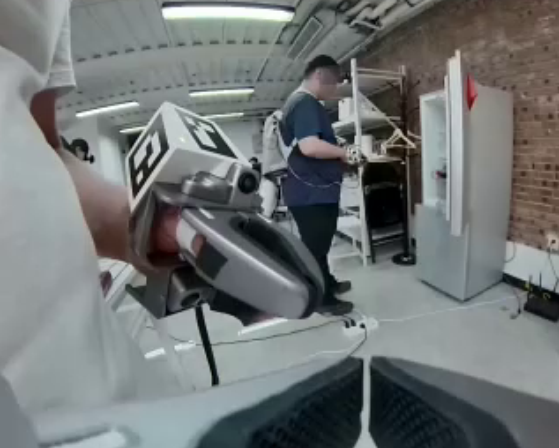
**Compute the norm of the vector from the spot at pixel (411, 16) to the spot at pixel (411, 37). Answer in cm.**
25.0 cm

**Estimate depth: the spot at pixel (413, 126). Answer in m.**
2.539 m

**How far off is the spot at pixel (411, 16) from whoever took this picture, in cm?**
224.0 cm

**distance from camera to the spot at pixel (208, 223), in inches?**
6.9 in

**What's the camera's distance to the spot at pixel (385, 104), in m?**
2.931 m

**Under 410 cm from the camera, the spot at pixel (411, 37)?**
yes

